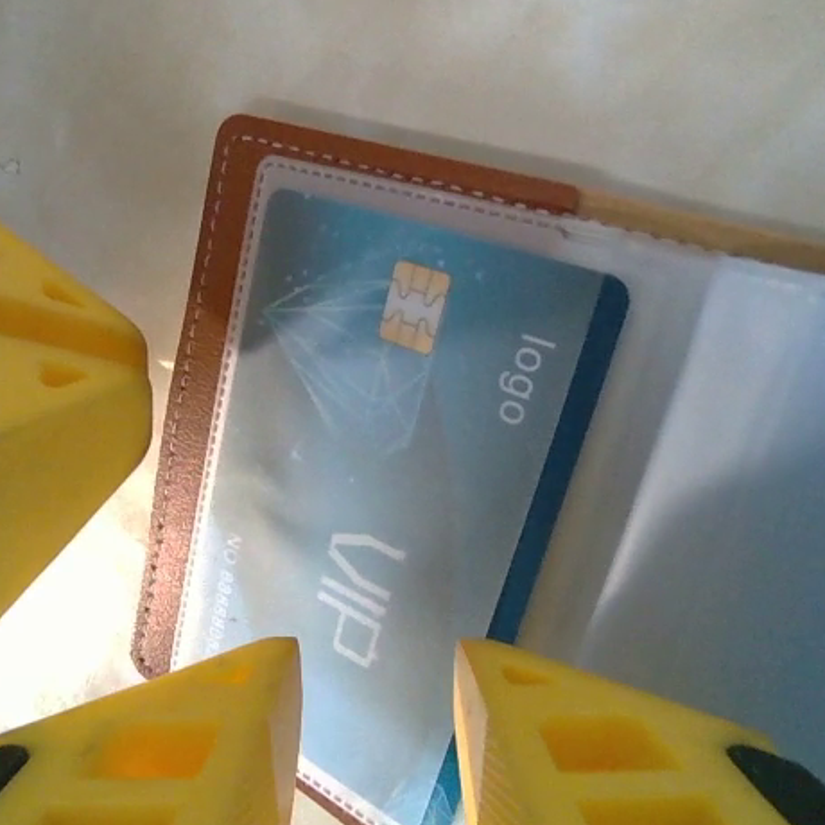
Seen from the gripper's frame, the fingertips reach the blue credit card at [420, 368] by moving 0.6 cm to the right, 3.6 cm up and 1.9 cm forward.
